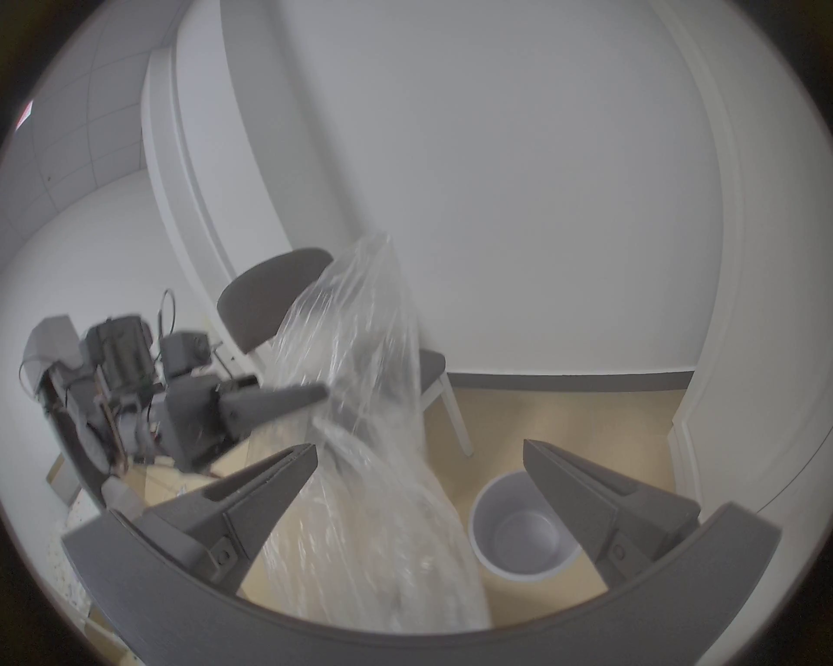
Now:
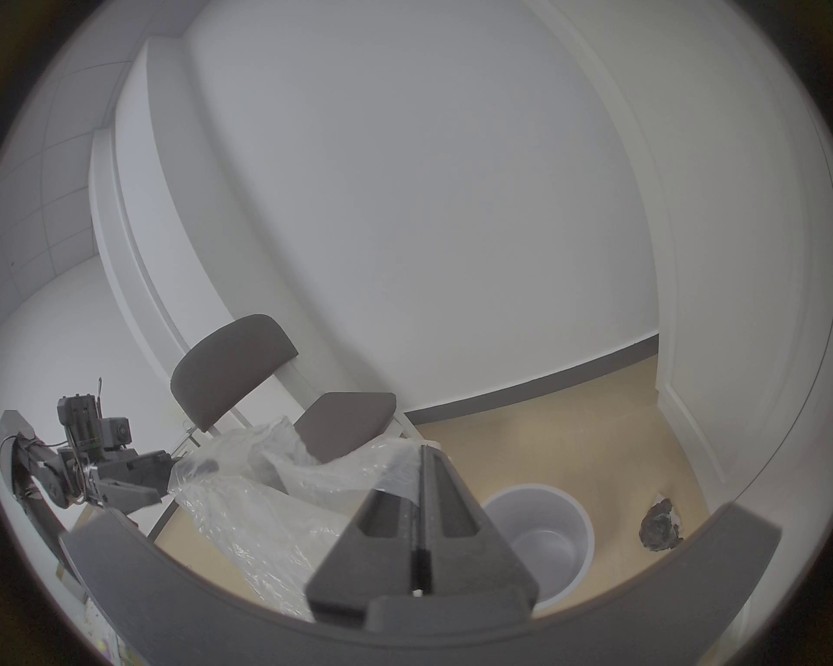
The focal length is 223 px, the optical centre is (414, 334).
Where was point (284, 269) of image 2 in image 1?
[348, 207]
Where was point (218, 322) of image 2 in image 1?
[273, 250]
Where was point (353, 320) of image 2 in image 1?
[409, 273]
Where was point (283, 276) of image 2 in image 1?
[345, 214]
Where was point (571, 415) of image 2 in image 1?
[589, 419]
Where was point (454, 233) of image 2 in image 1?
[536, 214]
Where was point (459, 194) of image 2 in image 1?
[552, 177]
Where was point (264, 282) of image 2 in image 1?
[327, 217]
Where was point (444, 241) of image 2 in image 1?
[524, 219]
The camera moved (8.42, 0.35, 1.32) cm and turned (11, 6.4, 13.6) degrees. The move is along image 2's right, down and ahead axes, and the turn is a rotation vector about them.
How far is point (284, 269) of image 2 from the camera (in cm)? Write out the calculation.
Same point in image 1: (348, 207)
Lens distortion: too large to triangulate
Estimated depth ≈ 79.2 cm
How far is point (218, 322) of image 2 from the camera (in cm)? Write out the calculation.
Same point in image 1: (273, 250)
Lens distortion: too large to triangulate
Estimated depth ≈ 62.6 cm
